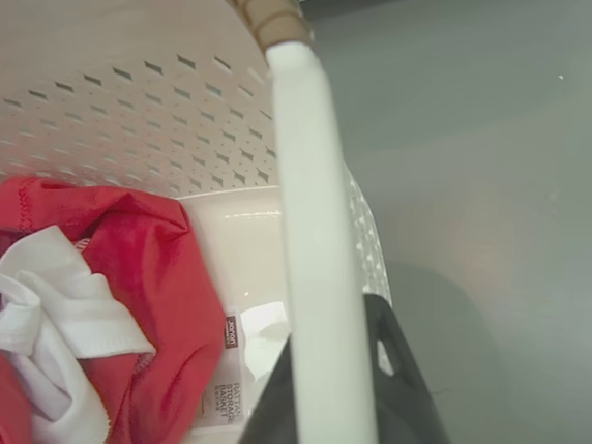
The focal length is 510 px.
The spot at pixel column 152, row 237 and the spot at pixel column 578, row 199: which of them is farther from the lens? It would be the spot at pixel column 152, row 237.
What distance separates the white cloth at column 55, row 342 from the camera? 19.8 cm, roughly.
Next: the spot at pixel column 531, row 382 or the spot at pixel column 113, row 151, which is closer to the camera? The spot at pixel column 531, row 382 sits closer.
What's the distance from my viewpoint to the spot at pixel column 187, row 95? It's 19.3 cm away.
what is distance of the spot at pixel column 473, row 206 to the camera It's 21.1 cm away.
